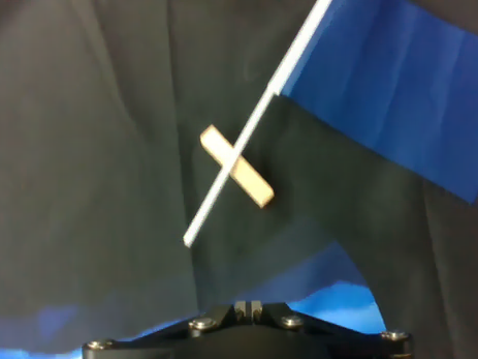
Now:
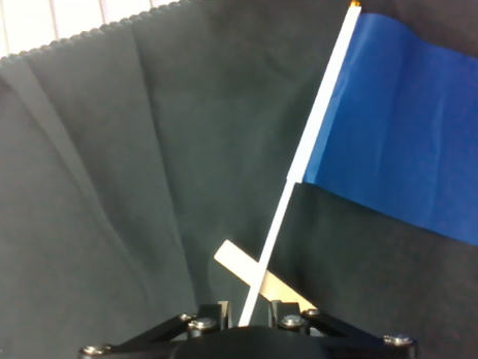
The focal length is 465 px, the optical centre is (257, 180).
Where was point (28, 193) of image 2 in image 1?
[58, 66]
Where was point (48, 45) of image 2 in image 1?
out of view
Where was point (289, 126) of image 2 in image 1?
[278, 48]
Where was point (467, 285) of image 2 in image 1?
[394, 195]
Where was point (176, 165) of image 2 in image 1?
[181, 63]
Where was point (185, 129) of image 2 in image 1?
[193, 36]
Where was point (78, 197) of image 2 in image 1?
[99, 76]
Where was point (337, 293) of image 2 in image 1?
[291, 185]
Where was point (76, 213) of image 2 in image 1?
[95, 89]
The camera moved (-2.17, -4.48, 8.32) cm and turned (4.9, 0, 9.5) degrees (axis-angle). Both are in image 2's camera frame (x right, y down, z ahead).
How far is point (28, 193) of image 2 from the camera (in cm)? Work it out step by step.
Match in image 1: (58, 66)
Lens distortion: small
Corrected for the turn = (58, 66) rotated by (-4.9, 0, -9.5) degrees = (48, 141)
Parallax in y = 141 - 193 = -52 px
Pixels from centre = 141 - 180 = -39 px
Depth = (focal length × move down - pixels from centre × move ahead) / parallax = (465 × (-4.48) - (-39) × 8.32) / (-52) = (-2083.2 - (-324.48)) / (-52) = -1758.72 / (-52) = 33.8 cm
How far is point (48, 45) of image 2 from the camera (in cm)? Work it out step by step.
Match in image 1: out of view, so can't triangulate
Depth by eye ≈ 36.4 cm
